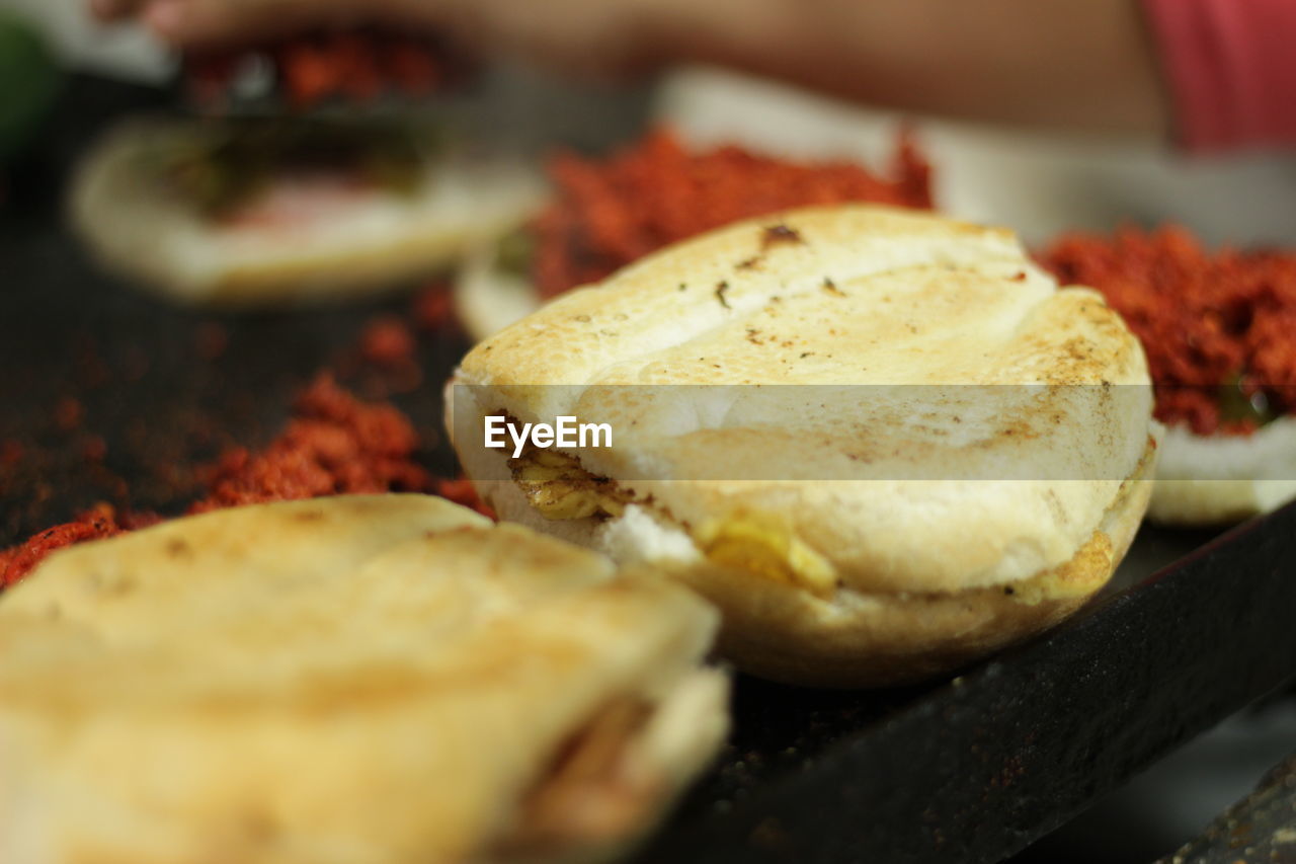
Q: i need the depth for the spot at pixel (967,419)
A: 0.273 meters
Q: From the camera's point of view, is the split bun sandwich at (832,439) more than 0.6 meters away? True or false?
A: false
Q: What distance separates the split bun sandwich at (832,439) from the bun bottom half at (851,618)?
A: 0.026 meters
